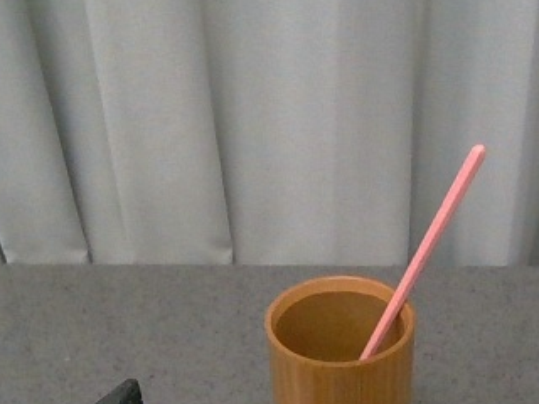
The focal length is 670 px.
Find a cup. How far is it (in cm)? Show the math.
Pixel: (341, 403)
Edge pixels: (275, 401), (410, 401)
Apparent size = 410 - 275 = 135 px
True size ~ 7.5 cm
Distance from the camera = focal length * true size / apparent size = 670 * 7.5 / 135 = 37.2 cm
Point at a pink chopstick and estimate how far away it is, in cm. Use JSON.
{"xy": [464, 179], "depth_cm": 35.9}
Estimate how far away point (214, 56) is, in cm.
57.4
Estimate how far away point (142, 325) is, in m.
0.570
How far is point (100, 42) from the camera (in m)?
0.529
